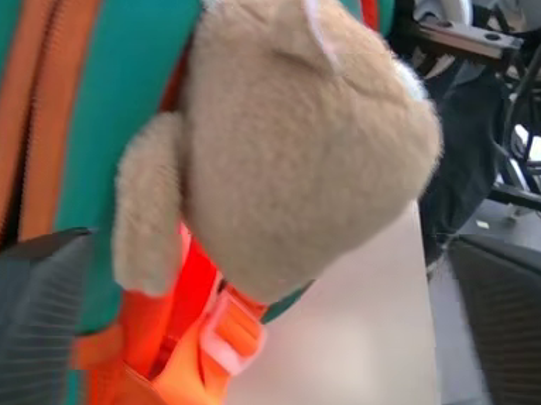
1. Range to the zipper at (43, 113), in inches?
Somewhere near 5 in.
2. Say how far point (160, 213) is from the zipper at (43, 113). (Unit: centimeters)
Roughly 3 cm in a straight line.
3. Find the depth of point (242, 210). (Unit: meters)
The camera is 0.13 m from point (242, 210).
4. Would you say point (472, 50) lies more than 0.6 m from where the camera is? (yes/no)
no
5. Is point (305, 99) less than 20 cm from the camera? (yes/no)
yes
